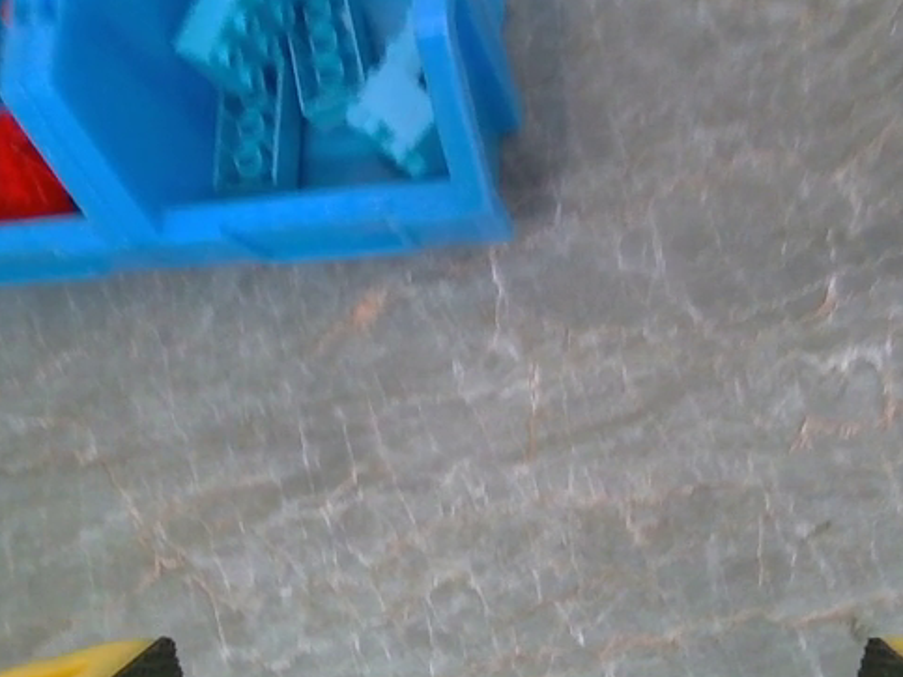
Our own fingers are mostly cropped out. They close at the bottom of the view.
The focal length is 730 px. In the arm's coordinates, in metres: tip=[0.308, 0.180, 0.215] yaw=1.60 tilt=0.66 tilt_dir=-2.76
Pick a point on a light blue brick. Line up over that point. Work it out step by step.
Light blue brick: at (238, 19)
Where the gripper would land: (647, 563)
Error right in the picture ≈ -0.157 m
Error up in the picture ≈ 0.222 m
Picture right, in the arm's axes = (cos(yaw), sin(yaw)) = (cos(1.60), sin(1.60)) = (-0.029, 1.000)
Picture up, in the arm's axes = (-sin(yaw), cos(yaw)) = (-1.000, -0.029)
Move = error right × picture right + error up × picture up = -0.157 × (-0.029, 1.000) + 0.222 × (-1.000, -0.029) = (-0.217, -0.163) m
New position = tip + move = (0.308, 0.180) + (-0.217, -0.163) = (0.091, 0.017) m
Distance to move = √((-0.217)² + (-0.163)²) = 0.271 m
Lined up to begin with (within 0.02 m)? 0.271 ≥ 0.02, so no
